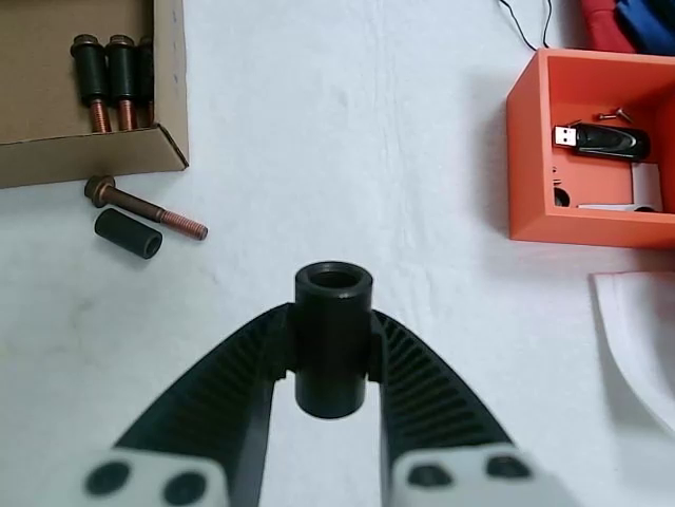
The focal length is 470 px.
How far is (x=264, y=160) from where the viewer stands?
0.307 m

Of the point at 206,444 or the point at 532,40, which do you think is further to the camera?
the point at 532,40

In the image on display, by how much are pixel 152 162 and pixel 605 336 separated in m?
0.291

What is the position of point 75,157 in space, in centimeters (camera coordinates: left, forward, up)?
(15.6, 27.4, 5.5)

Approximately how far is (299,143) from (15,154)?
0.160 meters

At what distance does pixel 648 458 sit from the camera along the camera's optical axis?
26.7cm

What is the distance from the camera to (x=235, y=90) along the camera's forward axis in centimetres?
31.9

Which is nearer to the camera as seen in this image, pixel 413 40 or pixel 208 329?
pixel 208 329

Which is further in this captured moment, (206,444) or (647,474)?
(647,474)

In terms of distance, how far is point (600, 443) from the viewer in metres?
0.268

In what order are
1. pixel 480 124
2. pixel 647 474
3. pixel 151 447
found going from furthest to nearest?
1. pixel 480 124
2. pixel 647 474
3. pixel 151 447

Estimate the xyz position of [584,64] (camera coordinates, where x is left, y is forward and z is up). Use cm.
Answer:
(-13.9, 27.9, 11.0)

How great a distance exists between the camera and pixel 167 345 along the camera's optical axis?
277 mm

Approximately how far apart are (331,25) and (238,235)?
0.533 feet

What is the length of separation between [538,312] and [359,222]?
4.77 inches

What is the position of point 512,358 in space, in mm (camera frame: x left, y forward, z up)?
(-97, 279, -61)

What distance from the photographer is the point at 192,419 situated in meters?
0.091

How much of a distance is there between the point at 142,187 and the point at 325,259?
0.124 metres

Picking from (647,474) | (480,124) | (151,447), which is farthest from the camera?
(480,124)

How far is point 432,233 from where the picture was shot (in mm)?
297

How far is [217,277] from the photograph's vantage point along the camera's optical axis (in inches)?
11.32

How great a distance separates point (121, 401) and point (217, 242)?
105 mm

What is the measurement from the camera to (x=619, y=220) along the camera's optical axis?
251 mm
